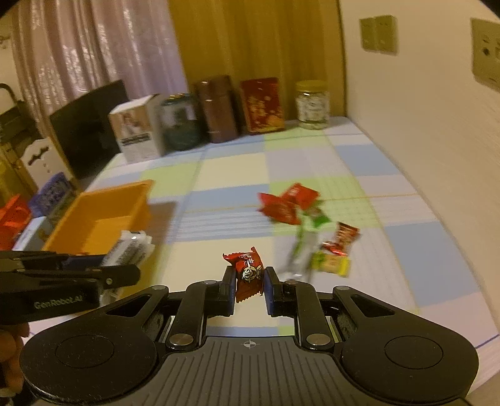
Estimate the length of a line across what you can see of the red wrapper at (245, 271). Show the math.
Actual size: about 2.9 cm
Endpoints: (240, 252), (253, 295)
Size in pixels = sqrt((253 - 240)^2 + (295 - 252)^2) = 45 px
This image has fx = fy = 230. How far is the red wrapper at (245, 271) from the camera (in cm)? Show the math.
Distance from the camera = focal length * actual size / size in pixels = 230 * 2.9 / 45 = 14.8 cm
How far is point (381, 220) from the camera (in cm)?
34.1
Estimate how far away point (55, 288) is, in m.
0.095
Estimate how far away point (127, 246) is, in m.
0.204
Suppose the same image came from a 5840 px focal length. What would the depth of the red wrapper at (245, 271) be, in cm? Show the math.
Distance from the camera = focal length * actual size / size in pixels = 5840 * 2.9 / 45 = 376.4 cm
